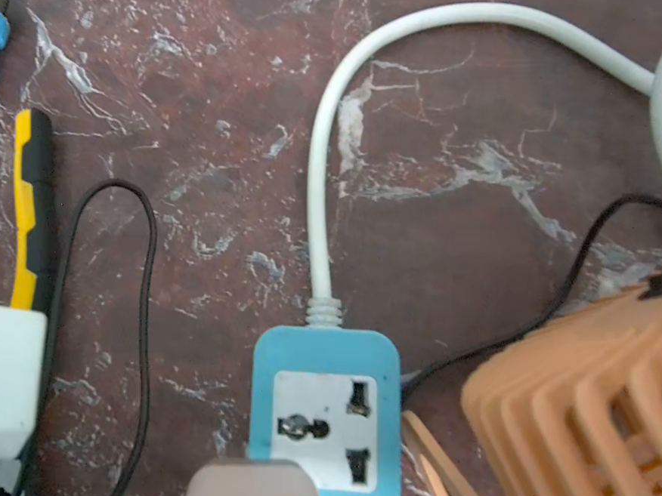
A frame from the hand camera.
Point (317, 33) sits 23.8 cm from the camera.
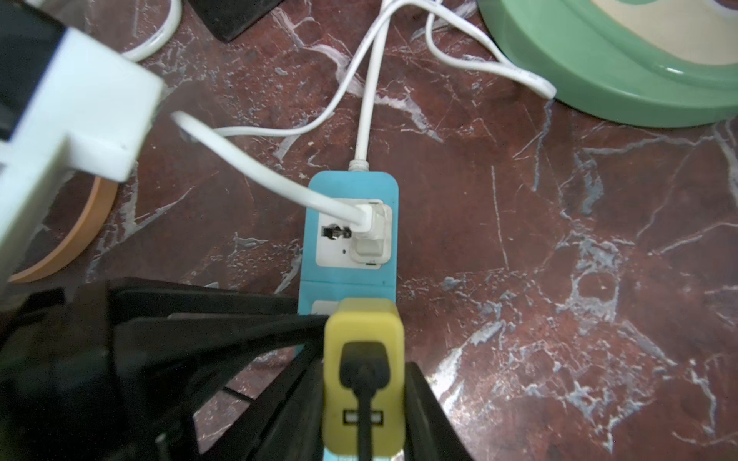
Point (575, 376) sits 14.2 cm from the camera.
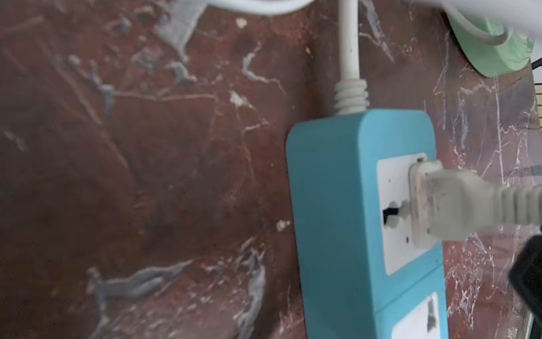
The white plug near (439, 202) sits 10.4 cm from the camera.
